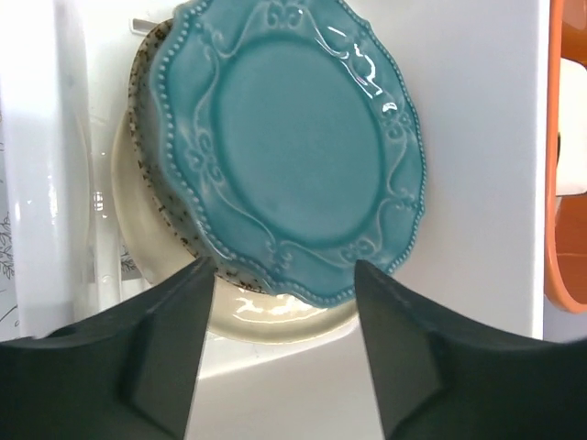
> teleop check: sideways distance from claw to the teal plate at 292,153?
right 0.4 cm
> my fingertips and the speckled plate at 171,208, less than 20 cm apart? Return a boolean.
true
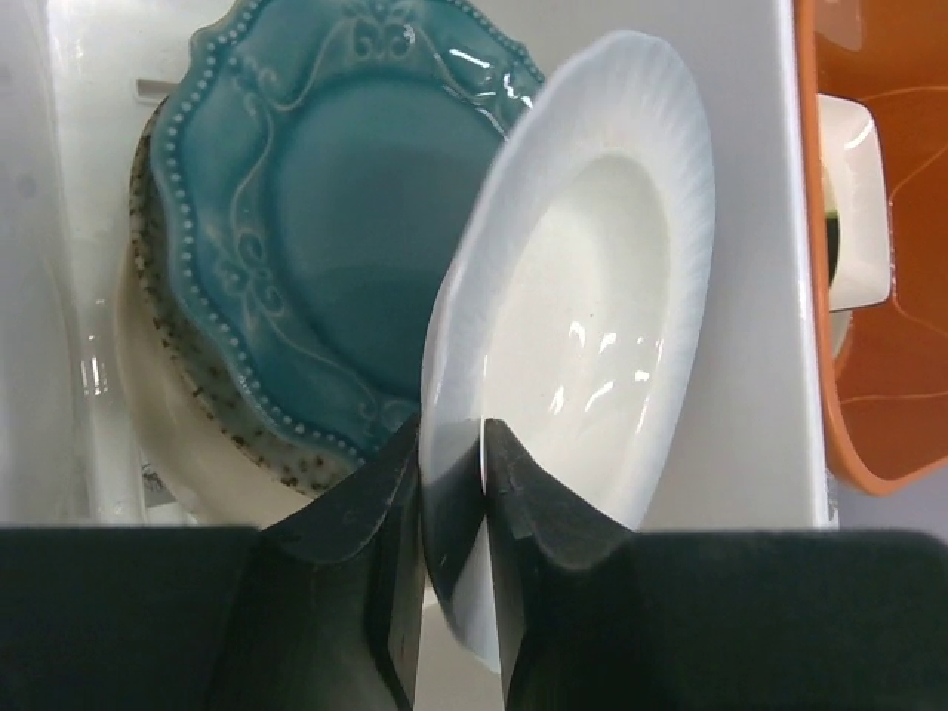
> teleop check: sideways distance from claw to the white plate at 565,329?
right 3.6 cm
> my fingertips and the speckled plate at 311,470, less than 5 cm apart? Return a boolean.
false
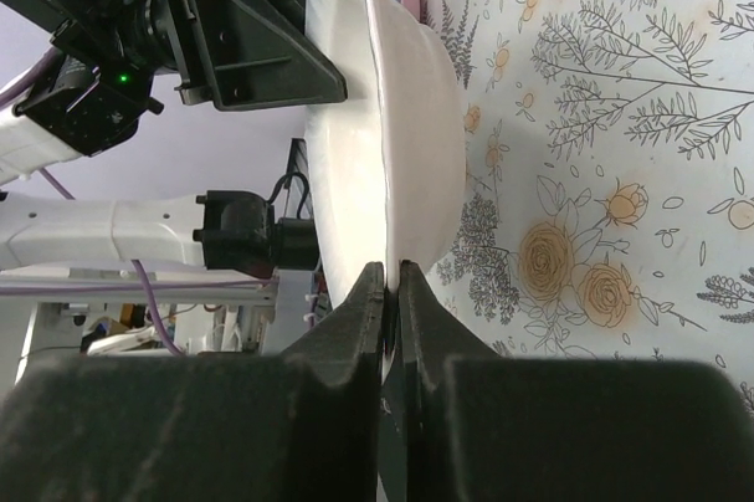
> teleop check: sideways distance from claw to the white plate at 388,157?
left 0.1 cm
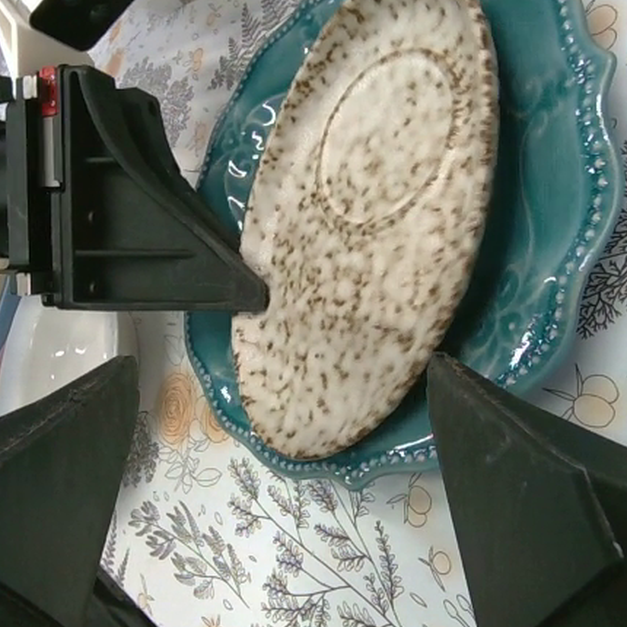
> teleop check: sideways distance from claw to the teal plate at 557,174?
right 7.6 cm
